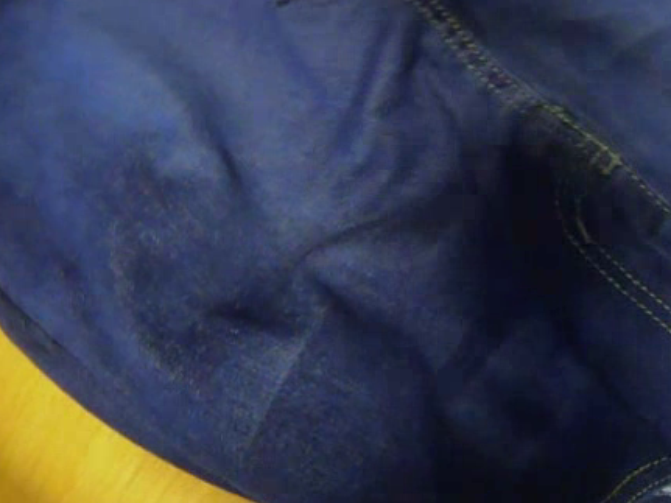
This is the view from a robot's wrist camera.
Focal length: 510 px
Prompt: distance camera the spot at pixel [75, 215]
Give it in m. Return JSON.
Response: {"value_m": 0.162}

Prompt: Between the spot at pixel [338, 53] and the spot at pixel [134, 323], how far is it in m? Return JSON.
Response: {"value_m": 0.116}

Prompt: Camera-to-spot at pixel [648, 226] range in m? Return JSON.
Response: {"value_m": 0.131}

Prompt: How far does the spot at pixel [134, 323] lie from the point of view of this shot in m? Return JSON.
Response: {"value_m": 0.144}

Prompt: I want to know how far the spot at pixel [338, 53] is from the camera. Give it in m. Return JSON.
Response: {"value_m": 0.158}

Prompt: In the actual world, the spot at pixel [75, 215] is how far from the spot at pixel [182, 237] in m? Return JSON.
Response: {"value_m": 0.049}

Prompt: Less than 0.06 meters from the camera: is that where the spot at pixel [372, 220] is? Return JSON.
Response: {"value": false}

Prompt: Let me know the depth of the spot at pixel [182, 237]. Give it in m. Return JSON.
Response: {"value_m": 0.152}

